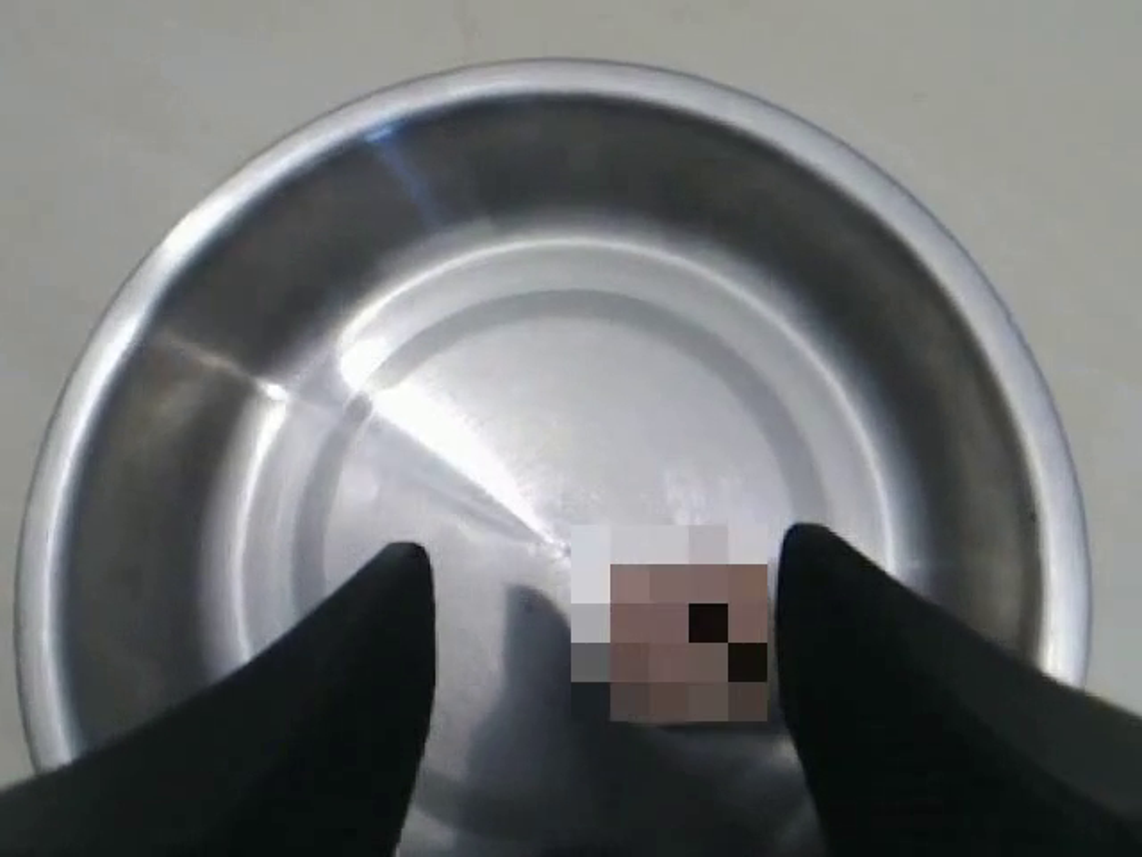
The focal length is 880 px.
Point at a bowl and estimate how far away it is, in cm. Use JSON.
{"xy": [509, 304], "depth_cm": 20.3}
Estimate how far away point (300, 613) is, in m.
0.192
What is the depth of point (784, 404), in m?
0.191
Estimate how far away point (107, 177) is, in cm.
22.3
